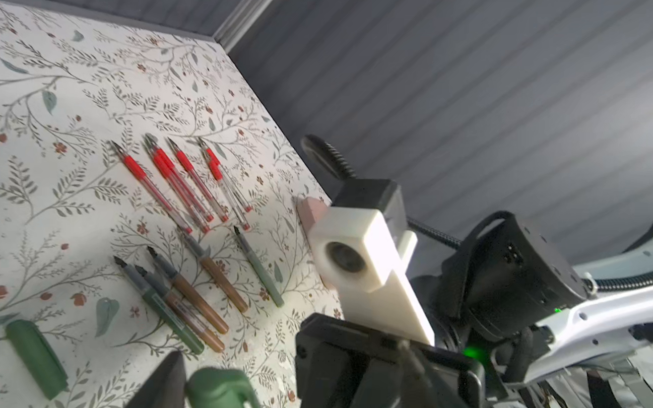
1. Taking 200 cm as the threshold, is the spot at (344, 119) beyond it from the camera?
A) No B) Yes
A
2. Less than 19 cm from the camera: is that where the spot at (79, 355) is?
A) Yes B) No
B
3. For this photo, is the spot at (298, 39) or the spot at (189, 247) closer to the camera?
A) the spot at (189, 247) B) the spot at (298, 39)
A
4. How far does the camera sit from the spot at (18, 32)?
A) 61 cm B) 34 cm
B
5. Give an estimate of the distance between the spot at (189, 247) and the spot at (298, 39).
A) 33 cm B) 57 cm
B
